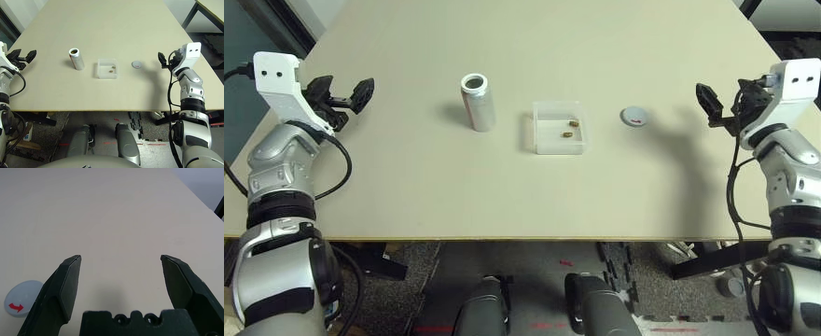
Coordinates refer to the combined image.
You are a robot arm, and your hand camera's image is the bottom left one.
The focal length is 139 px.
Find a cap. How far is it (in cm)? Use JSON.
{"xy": [22, 297], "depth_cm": 17.9}
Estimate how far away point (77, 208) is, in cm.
38.2
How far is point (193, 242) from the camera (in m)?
0.278
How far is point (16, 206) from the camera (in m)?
0.388
